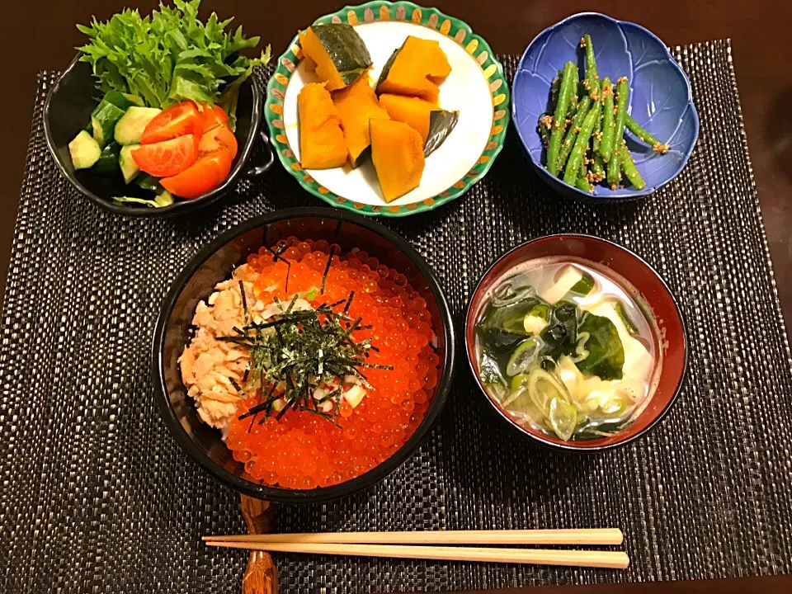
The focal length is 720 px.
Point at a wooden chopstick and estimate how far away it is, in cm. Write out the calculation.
Pixel: (444, 553)
Edge pixels: (206, 544), (629, 560)
Size in pixels = sqrt((629 - 206)**2 + (560 - 544)**2) = 423 px
True size ~ 21.2 cm
Distance = focal length * true size / size in pixels = 720 * 21.2 / 423 = 36.1 cm
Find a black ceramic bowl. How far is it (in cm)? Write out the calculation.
Pixel: (221, 271)
Edge pixels: (169, 426), (407, 243)
Size in pixels = sqrt((407 - 169)**2 + (426 - 243)**2) = 300 px
True size ~ 14.1 cm
Distance = focal length * true size / size in pixels = 720 * 14.1 / 300 = 33.8 cm
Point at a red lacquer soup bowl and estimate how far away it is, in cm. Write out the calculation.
Pixel: (650, 299)
Edge pixels: (508, 252), (675, 396)
Size in pixels = sqrt((675 - 508)**2 + (396 - 252)**2) = 221 px
True size ~ 11.2 cm
Distance = focal length * true size / size in pixels = 720 * 11.2 / 221 = 36.5 cm
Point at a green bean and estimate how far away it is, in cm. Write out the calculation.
Pixel: (561, 115)
Edge pixels: (550, 172), (572, 62)
Size in pixels = sqrt((572 - 550)**2 + (172 - 62)**2) = 112 px
True size ~ 6.6 cm
Distance = focal length * true size / size in pixels = 720 * 6.6 / 112 = 42.4 cm
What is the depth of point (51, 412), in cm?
38.7
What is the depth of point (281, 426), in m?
0.336
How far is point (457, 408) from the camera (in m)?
0.385
